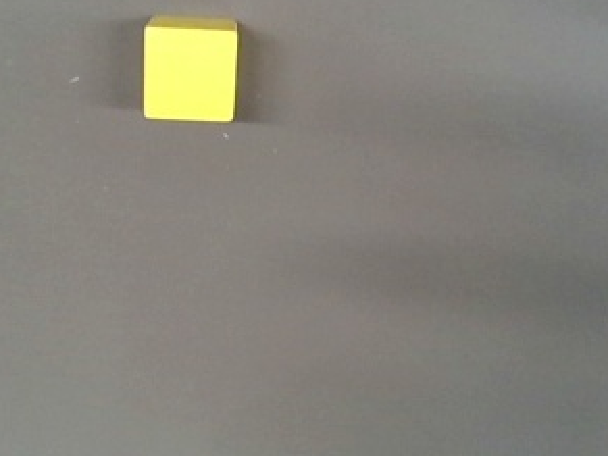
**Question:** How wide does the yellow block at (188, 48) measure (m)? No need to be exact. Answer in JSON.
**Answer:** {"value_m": 0.05}

